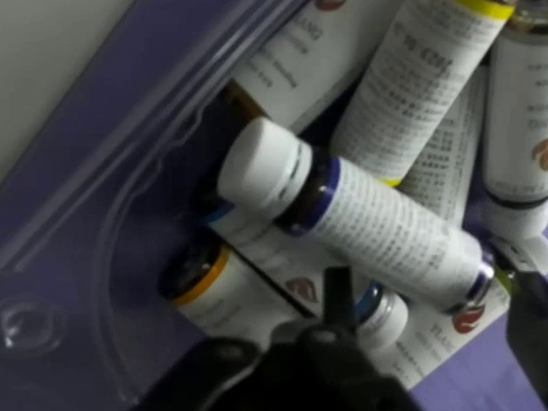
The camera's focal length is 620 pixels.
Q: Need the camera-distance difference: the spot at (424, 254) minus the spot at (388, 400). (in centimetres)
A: The spot at (424, 254) is 6.4 cm farther back.
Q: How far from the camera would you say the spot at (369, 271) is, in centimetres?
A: It's roughly 16.2 cm from the lens.
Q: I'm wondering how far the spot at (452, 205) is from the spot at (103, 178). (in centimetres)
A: Straight line: 9.9 cm.
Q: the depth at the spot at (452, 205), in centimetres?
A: I'd estimate 17.2 cm.
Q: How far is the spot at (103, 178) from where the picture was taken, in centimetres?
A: The depth is 18.2 cm.
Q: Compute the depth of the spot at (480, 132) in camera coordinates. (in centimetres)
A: Looks like 16.9 cm.
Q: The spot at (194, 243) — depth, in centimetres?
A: 18.0 cm from the camera.
